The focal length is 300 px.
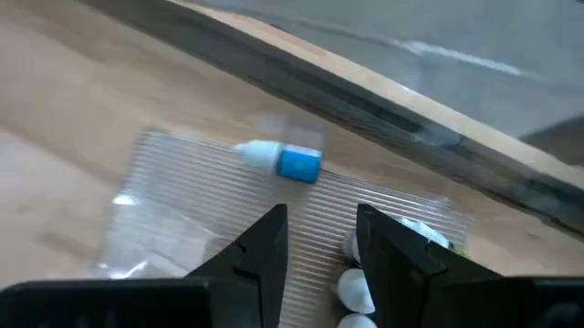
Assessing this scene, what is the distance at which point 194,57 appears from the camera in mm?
190

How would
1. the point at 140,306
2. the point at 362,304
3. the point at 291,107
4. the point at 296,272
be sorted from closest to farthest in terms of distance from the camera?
the point at 140,306 < the point at 362,304 < the point at 296,272 < the point at 291,107

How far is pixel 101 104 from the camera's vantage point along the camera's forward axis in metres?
0.182

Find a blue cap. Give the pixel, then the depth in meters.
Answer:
[280, 159], 0.156 meters

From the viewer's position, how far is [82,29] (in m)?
0.192

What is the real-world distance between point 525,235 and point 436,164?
0.211 feet

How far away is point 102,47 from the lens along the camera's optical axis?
0.190 m

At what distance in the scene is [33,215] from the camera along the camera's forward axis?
0.167 metres

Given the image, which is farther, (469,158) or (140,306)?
(469,158)

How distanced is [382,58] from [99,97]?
0.183m

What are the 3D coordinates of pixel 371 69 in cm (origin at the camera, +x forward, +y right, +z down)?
(19.2, 5.1, -6.2)

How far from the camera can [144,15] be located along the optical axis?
0.192 m

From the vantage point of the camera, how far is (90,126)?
17.9 cm

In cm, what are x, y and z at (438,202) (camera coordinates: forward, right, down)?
(17.3, 8.5, 2.2)

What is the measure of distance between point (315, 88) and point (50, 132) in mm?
163

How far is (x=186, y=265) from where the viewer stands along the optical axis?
0.535 ft

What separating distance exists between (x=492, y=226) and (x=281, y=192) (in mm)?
125

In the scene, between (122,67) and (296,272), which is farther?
(122,67)
